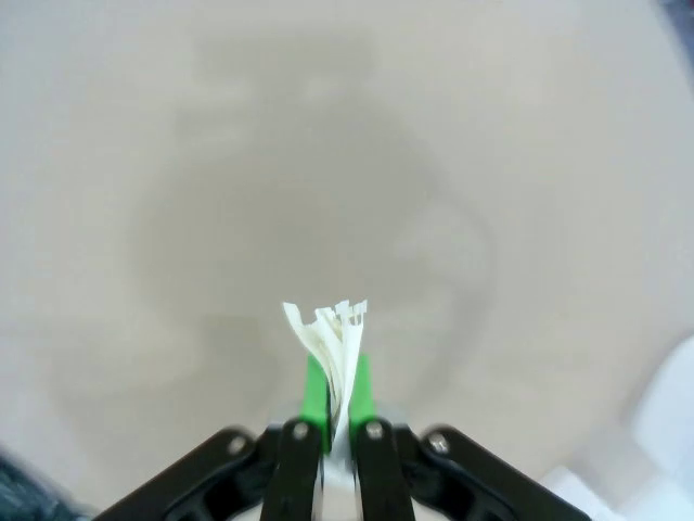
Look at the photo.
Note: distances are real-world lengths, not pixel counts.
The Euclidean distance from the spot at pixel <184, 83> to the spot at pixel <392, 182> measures 109 mm.
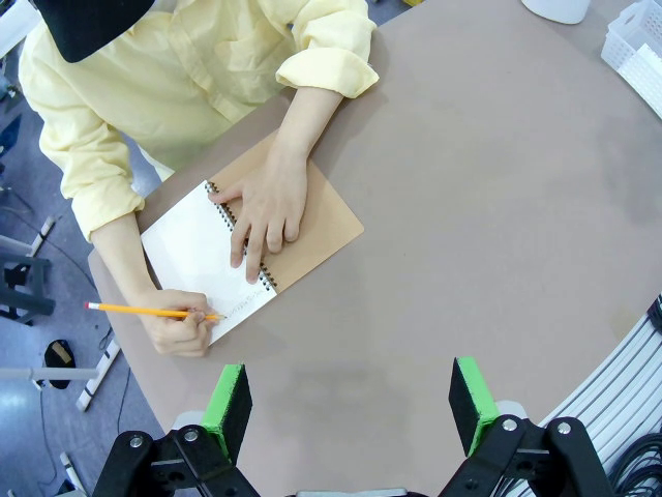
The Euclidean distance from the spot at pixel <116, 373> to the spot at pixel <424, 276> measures 1589 mm.
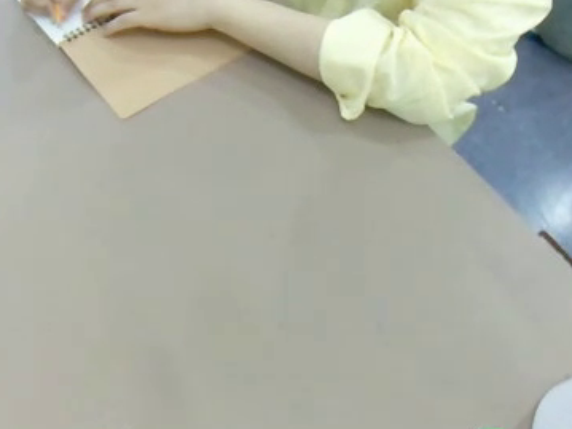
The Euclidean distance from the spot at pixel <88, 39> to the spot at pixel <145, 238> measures 270 mm.
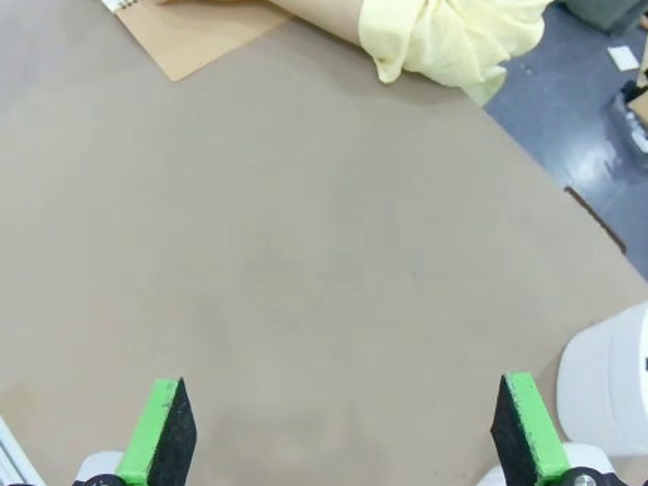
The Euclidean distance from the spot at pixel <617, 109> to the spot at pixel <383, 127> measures 1672 mm.
